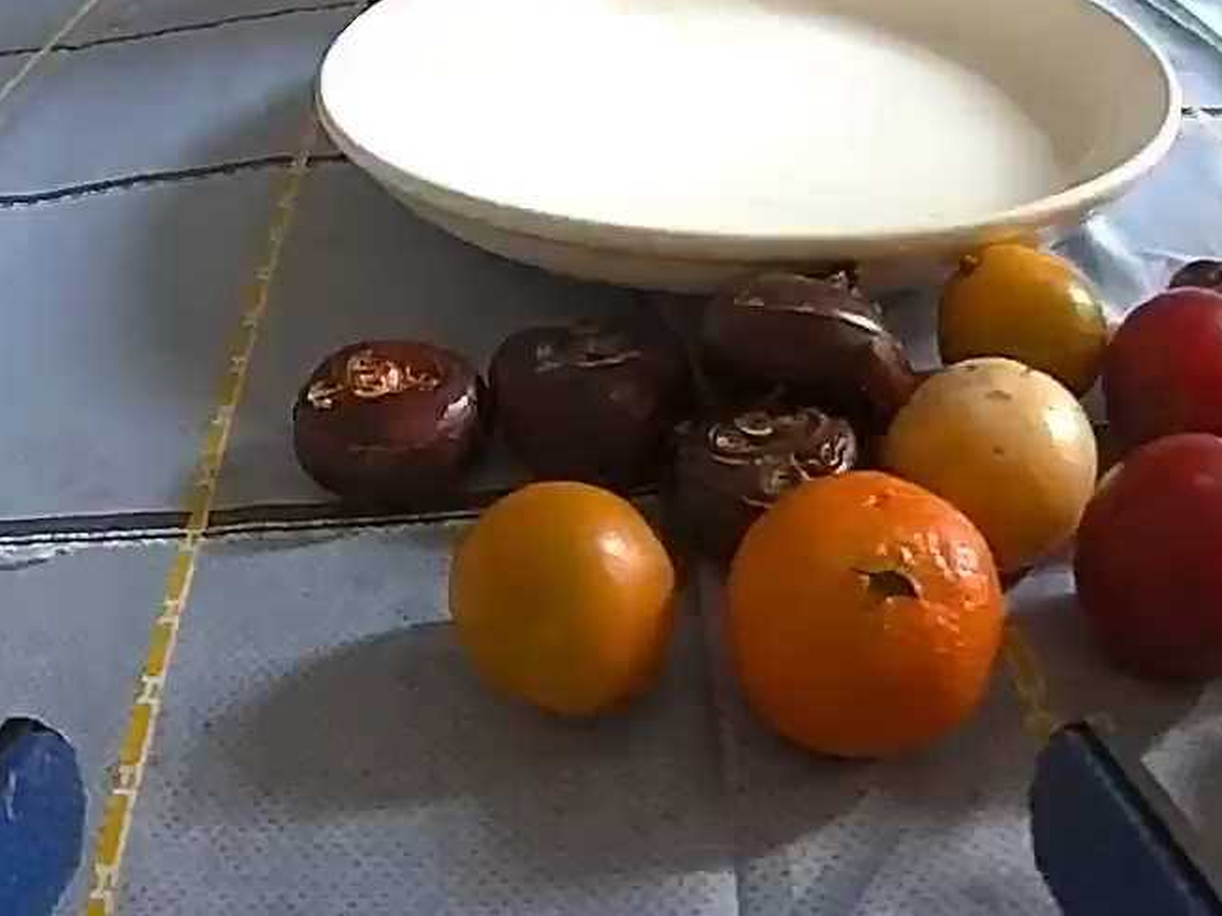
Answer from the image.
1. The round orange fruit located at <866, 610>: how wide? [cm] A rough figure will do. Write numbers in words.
four centimetres
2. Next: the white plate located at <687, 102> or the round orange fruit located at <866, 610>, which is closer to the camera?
the round orange fruit
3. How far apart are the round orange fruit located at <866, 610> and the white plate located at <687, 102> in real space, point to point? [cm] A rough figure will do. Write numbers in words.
twenty-four centimetres
